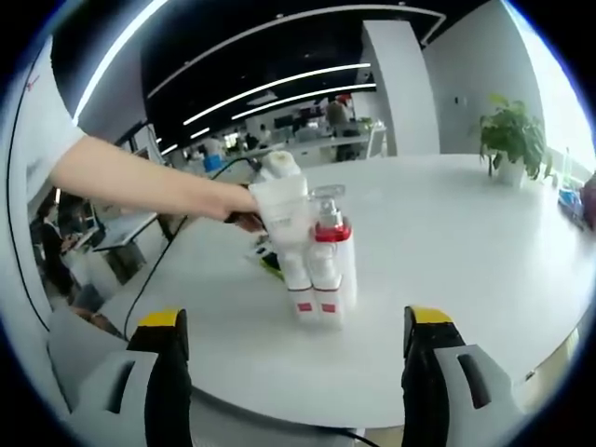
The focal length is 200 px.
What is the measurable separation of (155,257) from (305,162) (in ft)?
7.203

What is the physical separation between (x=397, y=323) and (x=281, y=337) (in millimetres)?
153

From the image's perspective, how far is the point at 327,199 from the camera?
0.188 m

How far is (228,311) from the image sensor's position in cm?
29.7

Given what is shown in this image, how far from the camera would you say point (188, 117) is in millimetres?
3806

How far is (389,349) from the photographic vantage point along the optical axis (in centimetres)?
17.6

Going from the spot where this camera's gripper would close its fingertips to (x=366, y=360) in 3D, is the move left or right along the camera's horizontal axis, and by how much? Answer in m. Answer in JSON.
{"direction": "right", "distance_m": 0.070}

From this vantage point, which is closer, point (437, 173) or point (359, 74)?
point (437, 173)

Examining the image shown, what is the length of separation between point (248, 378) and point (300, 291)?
0.134 metres

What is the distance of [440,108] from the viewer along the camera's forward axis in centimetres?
213.8

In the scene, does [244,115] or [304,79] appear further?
[244,115]

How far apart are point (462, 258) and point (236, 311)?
1.319 ft

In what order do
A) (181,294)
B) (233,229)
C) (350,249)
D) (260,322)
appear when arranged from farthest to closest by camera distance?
(233,229) → (181,294) → (260,322) → (350,249)

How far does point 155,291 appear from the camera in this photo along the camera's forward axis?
0.386 meters

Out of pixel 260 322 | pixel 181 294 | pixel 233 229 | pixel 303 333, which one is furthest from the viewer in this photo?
pixel 233 229

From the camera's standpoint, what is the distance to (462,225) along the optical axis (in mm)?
320

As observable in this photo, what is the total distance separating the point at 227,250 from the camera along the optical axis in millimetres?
498

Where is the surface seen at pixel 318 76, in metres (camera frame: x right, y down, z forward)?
(0.532, -3.397, 3.596)

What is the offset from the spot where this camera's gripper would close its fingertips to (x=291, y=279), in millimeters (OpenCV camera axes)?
(-15, 2, 71)

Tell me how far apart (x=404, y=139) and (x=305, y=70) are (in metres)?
2.714

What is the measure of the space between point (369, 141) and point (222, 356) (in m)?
1.887

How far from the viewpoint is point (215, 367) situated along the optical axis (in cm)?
20.0

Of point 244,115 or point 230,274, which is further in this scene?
point 244,115

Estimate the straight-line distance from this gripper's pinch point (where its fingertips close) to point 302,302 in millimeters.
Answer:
86

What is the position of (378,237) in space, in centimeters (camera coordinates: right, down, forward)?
(17.3, 2.6, 38.4)

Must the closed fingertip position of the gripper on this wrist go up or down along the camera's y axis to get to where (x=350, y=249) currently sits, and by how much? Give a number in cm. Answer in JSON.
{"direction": "up", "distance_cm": 2.9}

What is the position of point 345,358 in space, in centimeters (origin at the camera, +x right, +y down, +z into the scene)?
(5.8, 15.5, 18.6)
